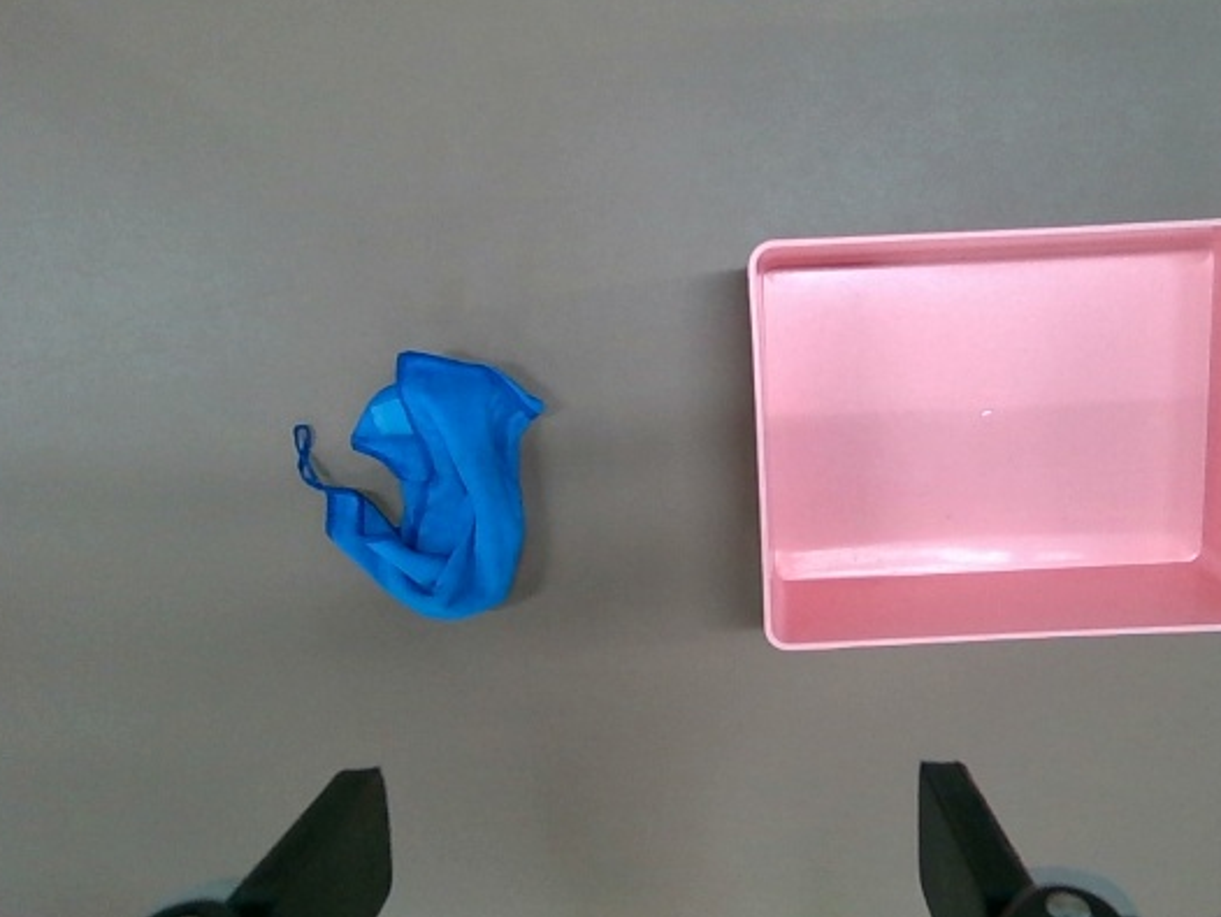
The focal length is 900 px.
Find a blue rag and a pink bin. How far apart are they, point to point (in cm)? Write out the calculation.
Blue rag: at (446, 425), depth ~ 59.4 cm
Pink bin: at (1036, 432), depth ~ 61.0 cm
Gap across the image ~ 39.6 cm
Depth gap = 61.0 - 59.4 = 1.6 cm
Distance = sqrt(gap across the image**2 + depth gap**2) = sqrt(39.6**2 + 1.6**2) = 39.6 cm
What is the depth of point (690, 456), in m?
0.623
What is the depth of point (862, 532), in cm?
62.7
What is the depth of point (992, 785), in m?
0.661
